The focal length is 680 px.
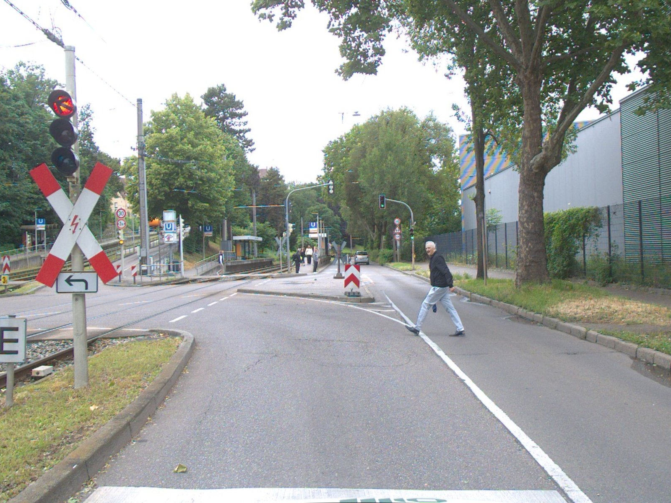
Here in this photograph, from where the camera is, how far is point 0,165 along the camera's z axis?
72.4 m

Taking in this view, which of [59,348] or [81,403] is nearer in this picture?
[81,403]

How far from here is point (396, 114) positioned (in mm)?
75282

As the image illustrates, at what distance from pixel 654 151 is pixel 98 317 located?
20.8m

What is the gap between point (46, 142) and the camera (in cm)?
7672

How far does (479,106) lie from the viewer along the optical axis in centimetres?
2245

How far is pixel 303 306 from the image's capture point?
19107mm

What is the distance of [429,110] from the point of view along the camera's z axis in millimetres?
76370

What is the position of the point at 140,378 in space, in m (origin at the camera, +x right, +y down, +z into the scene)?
(-2.13, 1.32, 7.47)

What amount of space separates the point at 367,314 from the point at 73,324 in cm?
690

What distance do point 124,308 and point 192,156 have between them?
39.2 metres

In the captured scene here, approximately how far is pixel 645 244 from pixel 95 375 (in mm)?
17581

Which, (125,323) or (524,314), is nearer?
(125,323)

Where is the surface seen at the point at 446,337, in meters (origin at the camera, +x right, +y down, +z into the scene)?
(2.04, 1.50, 12.39)

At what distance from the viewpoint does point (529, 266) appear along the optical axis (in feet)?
62.4

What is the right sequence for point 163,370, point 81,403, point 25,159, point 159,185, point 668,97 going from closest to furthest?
1. point 81,403
2. point 163,370
3. point 668,97
4. point 159,185
5. point 25,159

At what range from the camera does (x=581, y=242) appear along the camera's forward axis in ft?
85.4

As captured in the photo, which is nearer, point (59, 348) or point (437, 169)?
point (59, 348)

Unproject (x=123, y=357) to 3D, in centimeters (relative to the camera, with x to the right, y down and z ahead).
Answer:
(-288, 137, 929)

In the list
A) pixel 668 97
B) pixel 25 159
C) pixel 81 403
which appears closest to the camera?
pixel 81 403

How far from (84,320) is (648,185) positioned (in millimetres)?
21182

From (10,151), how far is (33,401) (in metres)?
72.3

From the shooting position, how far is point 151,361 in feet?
28.6
